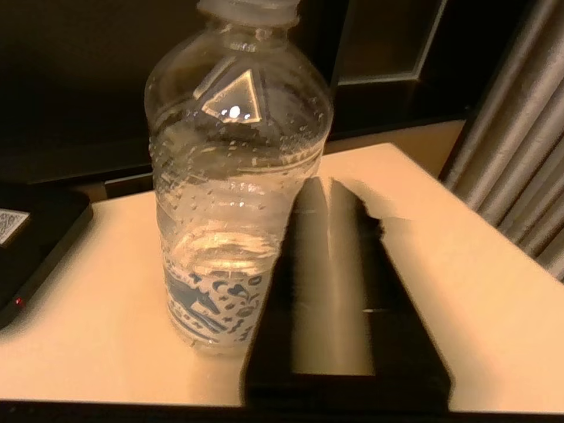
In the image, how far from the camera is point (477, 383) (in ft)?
0.716

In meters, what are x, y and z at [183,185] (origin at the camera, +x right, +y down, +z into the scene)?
(-0.034, -0.009, 0.130)

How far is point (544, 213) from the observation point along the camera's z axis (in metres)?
0.592

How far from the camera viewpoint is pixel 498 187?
65.4 centimetres

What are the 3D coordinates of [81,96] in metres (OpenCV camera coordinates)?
(-0.196, -0.113, 0.372)

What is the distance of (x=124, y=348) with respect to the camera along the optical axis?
0.208 m

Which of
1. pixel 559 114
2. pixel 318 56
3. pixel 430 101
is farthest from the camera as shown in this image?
pixel 430 101

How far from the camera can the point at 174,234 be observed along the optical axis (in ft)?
0.477

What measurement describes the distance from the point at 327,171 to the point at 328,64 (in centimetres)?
15.6

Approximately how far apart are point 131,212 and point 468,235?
27.4 cm

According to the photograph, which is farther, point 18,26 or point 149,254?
point 18,26

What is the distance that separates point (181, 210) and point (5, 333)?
0.146m

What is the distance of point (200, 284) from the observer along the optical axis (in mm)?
153

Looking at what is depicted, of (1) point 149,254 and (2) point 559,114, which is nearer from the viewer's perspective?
(1) point 149,254

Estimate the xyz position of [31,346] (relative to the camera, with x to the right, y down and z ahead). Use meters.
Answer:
(-0.133, 0.071, 0.201)

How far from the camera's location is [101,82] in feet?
1.223

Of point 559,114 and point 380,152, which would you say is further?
point 559,114

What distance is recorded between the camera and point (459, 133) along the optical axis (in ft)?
2.445

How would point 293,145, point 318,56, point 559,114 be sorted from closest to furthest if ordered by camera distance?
point 293,145, point 318,56, point 559,114

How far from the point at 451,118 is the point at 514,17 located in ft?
0.600

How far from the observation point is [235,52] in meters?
0.118

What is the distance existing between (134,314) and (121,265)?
1.50 inches

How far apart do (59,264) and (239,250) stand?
0.155 m
